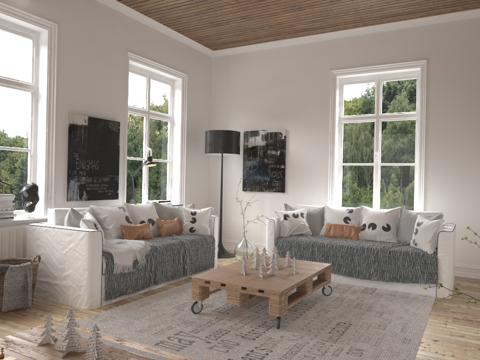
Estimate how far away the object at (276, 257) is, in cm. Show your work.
Edge pixels: (274, 246), (269, 268)
Real size: about 20.5 cm
Size in the image = sqrt((274 - 269)^2 + (268 - 246)^2) = 23 px
Focal length: about 420 px
Depth = focal length * real size / size in the image = 420 * 20.5 / 23 = 374.3 cm
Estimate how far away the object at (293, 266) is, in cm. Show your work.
Edge pixels: (295, 257), (290, 273)
Real size: about 14.3 cm
Size in the image = sqrt((295 - 290)^2 + (273 - 257)^2) = 17 px
Depth = focal length * real size / size in the image = 420 * 14.3 / 17 = 353.3 cm
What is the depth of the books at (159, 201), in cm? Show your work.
Edge pixels: (147, 201), (170, 202)
Real size: about 31.8 cm
Size in the image = sqrt((170 - 147)^2 + (202 - 201)^2) = 23 px
Depth = focal length * real size / size in the image = 420 * 31.8 / 23 = 580.7 cm
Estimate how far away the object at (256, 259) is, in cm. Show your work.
Edge pixels: (257, 247), (251, 268)
Real size: about 19.4 cm
Size in the image = sqrt((257 - 251)^2 + (268 - 247)^2) = 22 px
Depth = focal length * real size / size in the image = 420 * 19.4 / 22 = 370.4 cm
